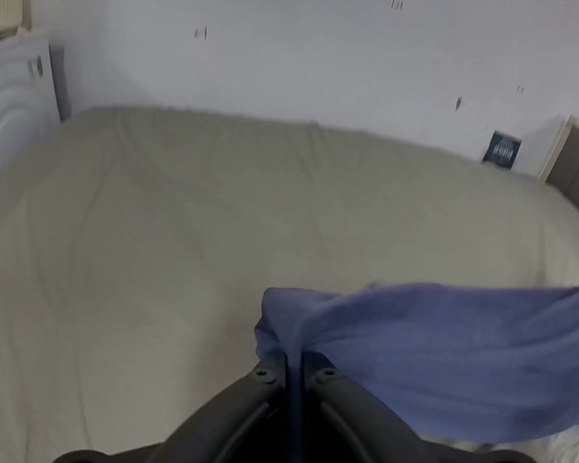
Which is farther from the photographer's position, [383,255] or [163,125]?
[163,125]

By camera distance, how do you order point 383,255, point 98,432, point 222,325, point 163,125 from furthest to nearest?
point 163,125
point 383,255
point 222,325
point 98,432

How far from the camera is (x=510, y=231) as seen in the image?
65.8 centimetres

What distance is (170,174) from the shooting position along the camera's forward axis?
23.80 inches

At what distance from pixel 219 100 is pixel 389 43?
2.100ft

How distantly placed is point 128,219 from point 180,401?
336 mm

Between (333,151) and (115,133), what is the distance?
0.647 meters

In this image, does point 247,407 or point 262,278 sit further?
point 262,278

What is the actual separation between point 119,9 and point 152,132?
55.9 cm

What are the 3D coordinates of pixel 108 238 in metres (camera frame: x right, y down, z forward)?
(-0.309, 0.012, 0.439)

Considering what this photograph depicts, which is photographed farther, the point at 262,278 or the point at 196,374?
the point at 262,278

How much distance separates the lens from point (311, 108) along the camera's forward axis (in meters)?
0.996

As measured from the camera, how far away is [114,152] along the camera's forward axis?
64.8 cm

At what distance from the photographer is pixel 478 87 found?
88.3 centimetres

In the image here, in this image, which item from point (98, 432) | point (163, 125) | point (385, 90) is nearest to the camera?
point (98, 432)

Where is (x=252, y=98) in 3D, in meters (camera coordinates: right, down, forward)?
(-0.135, -0.479, 0.979)

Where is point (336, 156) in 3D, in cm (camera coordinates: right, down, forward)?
(13.2, -21.0, 80.2)

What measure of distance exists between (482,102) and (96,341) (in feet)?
4.400

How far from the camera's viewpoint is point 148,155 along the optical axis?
0.655 meters

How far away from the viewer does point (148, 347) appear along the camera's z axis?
0.323 meters

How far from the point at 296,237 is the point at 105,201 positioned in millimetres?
382

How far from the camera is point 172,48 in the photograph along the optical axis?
859 millimetres

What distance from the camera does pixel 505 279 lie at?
1.682 feet
